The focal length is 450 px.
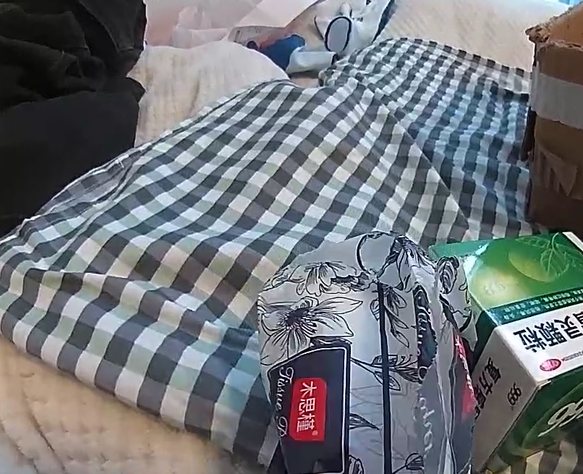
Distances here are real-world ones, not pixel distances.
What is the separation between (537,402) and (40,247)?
8.77 inches

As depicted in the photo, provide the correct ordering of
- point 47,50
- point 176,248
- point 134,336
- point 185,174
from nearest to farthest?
point 134,336 < point 176,248 < point 185,174 < point 47,50

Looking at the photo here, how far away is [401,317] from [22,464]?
6.14 inches

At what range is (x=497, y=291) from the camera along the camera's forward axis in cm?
15.4

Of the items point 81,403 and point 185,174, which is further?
point 185,174

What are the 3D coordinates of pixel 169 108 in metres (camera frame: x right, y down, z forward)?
(-0.113, -0.121, 0.390)

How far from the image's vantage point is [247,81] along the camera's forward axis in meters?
0.394

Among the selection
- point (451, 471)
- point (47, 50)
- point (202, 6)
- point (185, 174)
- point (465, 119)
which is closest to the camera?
point (451, 471)

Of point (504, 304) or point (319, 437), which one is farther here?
point (504, 304)

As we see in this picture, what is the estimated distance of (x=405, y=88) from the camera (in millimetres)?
441

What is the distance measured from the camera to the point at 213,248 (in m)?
0.206

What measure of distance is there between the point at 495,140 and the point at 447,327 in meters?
0.323

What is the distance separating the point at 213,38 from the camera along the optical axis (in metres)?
0.582

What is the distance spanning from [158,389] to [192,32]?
1.877 feet

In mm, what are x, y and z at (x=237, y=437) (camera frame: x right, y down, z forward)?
(-19, 62, 131)

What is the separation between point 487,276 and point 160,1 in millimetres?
691

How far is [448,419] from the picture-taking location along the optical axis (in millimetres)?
82

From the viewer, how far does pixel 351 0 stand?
28.06 inches

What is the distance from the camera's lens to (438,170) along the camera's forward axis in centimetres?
32.1

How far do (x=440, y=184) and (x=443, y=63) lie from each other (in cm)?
27.7

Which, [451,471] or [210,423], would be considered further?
[210,423]

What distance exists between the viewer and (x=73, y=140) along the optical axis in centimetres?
28.7

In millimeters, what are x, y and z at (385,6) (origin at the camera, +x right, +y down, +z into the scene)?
(128, -375, 633)
